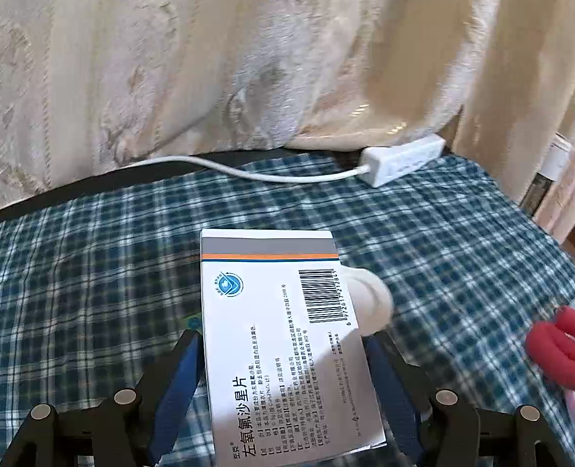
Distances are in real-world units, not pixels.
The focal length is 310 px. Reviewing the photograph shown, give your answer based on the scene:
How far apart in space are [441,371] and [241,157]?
328 millimetres

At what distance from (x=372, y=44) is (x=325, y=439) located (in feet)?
1.466

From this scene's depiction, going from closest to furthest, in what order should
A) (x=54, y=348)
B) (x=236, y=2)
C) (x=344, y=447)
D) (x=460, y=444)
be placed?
(x=460, y=444)
(x=344, y=447)
(x=54, y=348)
(x=236, y=2)

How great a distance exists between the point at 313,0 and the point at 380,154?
0.647 ft

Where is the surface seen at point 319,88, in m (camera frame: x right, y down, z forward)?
(0.038, -0.171, 0.333)

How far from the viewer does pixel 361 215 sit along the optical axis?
1.084 feet

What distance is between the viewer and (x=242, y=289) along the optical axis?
119 mm

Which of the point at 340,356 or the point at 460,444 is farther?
the point at 340,356

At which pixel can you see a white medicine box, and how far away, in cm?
(283, 345), 10.9 cm

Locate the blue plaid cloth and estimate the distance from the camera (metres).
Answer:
(32,291), 0.211 metres

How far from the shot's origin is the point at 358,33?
0.343m

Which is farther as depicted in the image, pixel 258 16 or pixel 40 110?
pixel 40 110

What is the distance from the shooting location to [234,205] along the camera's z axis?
323 mm

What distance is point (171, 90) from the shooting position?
0.299 meters

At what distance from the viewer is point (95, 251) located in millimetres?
256

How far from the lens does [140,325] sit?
0.207 meters

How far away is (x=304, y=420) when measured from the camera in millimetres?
93

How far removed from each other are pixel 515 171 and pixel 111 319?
26.86 inches

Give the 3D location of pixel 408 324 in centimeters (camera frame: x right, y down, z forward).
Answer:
(9.9, 7.2, 22.9)
